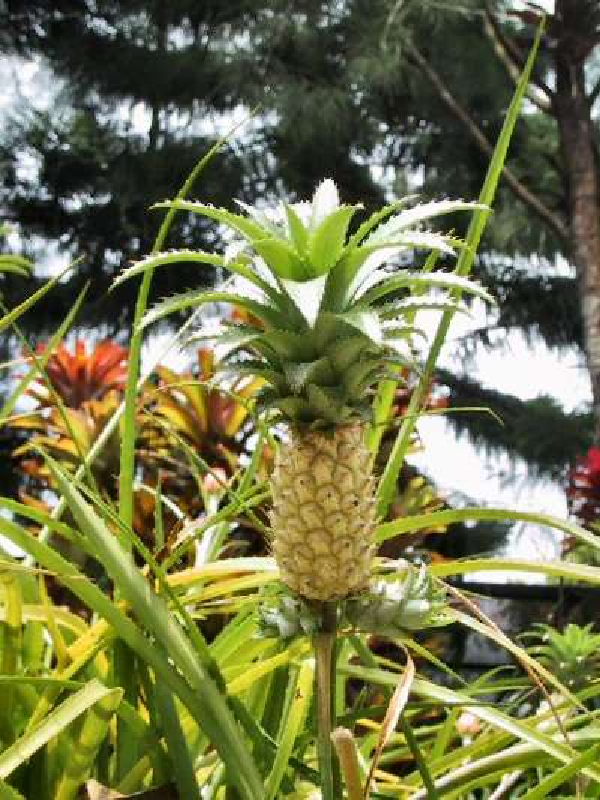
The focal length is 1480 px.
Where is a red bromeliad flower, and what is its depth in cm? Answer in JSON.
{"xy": [84, 372], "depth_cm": 253.1}
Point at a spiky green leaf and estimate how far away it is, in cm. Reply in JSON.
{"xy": [218, 216], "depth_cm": 107.4}
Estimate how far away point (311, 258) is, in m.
1.064
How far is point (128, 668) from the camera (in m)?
1.239
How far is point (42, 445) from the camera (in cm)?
221.4
